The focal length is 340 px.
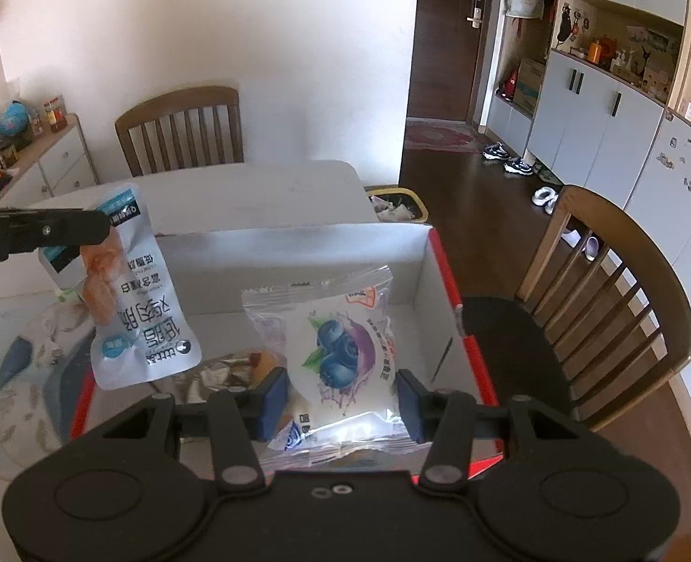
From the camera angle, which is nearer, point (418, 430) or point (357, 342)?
point (418, 430)

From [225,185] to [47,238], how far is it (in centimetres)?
46.4

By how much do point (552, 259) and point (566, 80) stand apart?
1.171 metres

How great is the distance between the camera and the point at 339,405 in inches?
5.12

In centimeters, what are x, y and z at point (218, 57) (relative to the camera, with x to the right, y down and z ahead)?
(-43.3, -77.2, 94.8)

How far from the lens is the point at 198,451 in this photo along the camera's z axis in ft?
0.835

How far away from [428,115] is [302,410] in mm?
3132

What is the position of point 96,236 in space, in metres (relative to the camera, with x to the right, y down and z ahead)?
(-0.134, -0.026, 0.151)

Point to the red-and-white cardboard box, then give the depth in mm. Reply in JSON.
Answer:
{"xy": [436, 260], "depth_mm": 289}

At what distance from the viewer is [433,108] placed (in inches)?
106.89

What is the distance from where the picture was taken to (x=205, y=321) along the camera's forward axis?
35.8 centimetres

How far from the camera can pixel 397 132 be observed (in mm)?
1256

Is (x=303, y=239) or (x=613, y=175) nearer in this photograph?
(x=303, y=239)

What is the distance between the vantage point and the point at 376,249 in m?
0.323

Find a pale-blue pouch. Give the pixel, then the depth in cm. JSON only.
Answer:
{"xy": [137, 298], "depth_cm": 17.4}

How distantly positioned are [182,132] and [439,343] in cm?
120.2

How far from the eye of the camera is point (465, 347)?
0.756ft

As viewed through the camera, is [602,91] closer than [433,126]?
Yes

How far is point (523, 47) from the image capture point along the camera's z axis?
201.7 centimetres

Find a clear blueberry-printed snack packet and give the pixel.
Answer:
(335, 349)
